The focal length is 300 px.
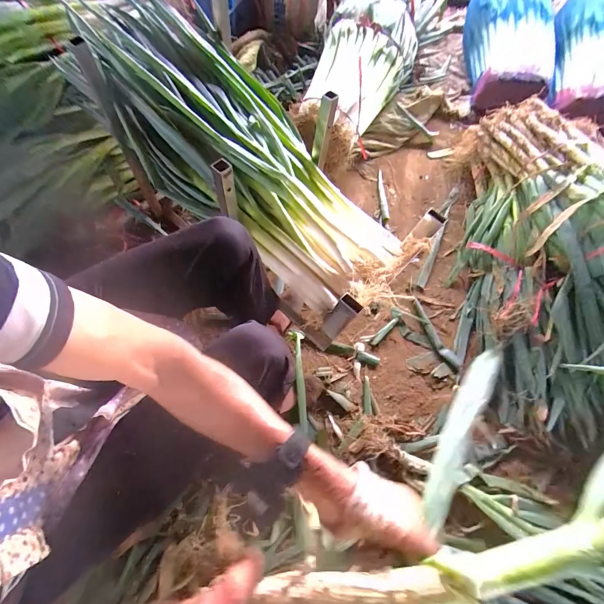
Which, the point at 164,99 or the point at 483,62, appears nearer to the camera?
the point at 164,99

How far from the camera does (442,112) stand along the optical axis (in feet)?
3.884

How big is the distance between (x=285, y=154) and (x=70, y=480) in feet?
2.158

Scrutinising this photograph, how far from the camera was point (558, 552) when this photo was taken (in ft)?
0.826

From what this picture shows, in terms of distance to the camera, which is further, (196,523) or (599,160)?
(599,160)

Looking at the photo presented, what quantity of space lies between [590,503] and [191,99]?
0.858 m

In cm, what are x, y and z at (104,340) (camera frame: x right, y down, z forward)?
(-16.5, 3.2, 24.3)

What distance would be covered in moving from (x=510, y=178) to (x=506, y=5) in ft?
2.371

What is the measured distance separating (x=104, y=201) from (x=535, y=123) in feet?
4.064

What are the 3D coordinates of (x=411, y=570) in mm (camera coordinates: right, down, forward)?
(90, 222, 253)

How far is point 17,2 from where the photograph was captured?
772mm

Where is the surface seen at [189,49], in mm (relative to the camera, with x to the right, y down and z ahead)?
(-261, -581, 693)

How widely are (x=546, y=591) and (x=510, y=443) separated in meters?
0.273

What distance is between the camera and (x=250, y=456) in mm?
313

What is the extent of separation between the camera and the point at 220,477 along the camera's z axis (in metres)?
0.665

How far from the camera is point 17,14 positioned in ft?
2.522

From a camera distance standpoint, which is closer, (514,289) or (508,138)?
(514,289)

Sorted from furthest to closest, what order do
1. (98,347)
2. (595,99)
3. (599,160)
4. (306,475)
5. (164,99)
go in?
(595,99)
(599,160)
(164,99)
(306,475)
(98,347)

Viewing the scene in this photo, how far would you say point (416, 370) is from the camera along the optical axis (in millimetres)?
830

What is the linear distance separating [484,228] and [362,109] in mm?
562

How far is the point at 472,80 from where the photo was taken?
1195mm

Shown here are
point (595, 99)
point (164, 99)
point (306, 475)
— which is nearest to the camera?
point (306, 475)

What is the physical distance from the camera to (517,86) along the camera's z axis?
1108mm
